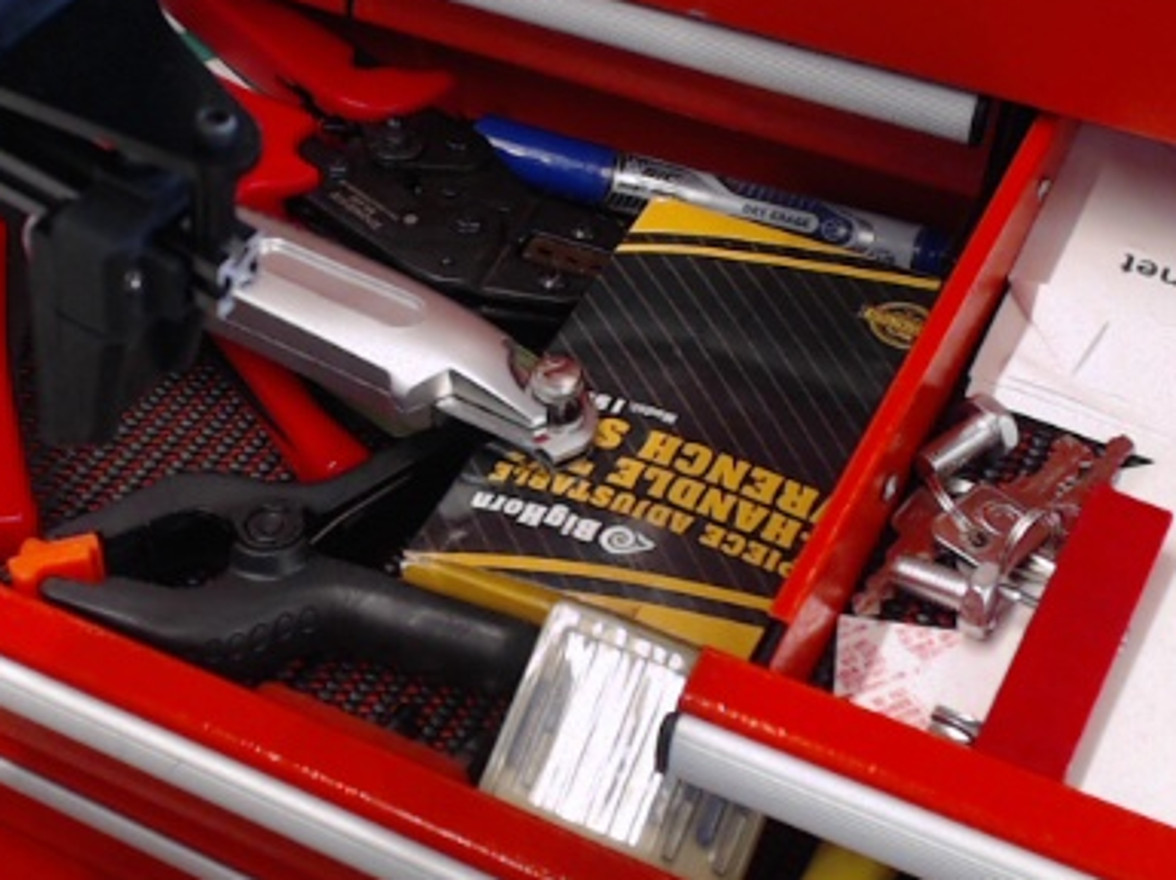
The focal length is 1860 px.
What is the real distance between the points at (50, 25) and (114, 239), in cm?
3.0
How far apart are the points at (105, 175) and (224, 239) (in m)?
0.018
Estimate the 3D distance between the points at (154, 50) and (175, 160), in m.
0.020
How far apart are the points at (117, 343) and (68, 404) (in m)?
0.022
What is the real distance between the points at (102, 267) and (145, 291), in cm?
1.1
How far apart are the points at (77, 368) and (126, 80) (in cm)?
4.5
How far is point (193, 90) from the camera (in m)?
0.241
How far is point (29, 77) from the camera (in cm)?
23.9
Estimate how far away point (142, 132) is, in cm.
23.5
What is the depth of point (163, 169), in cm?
24.7
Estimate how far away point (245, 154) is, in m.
0.234
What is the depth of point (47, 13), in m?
0.247
